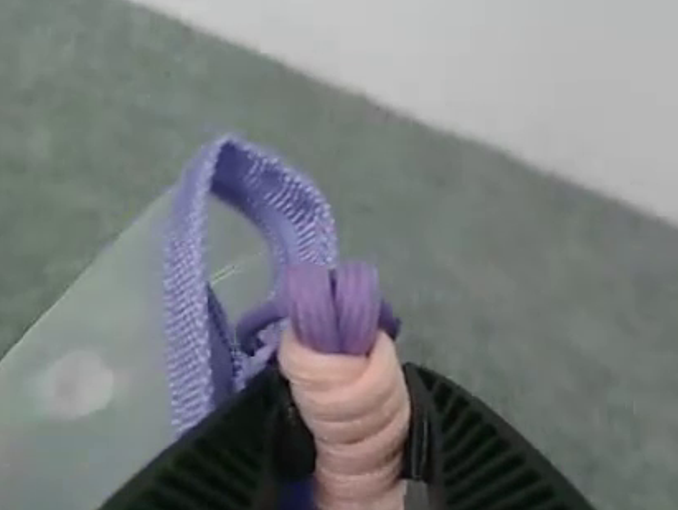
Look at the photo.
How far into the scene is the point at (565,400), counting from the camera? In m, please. 0.375 meters.
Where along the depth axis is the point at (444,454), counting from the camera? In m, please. 0.103 meters.
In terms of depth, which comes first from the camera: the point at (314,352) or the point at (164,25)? The point at (314,352).
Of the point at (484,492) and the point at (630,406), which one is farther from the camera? The point at (630,406).
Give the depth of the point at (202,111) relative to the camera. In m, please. 0.417 meters.
